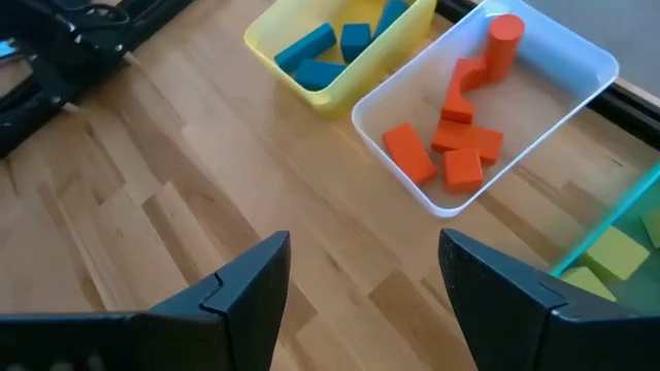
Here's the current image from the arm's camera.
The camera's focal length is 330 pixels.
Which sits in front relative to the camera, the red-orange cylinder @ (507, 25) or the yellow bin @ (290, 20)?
the red-orange cylinder
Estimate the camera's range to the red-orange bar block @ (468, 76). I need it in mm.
327 mm
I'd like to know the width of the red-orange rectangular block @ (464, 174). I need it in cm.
3.0 cm
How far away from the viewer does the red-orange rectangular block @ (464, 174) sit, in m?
0.291 m
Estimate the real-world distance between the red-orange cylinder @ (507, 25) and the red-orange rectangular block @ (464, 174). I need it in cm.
14.0 cm
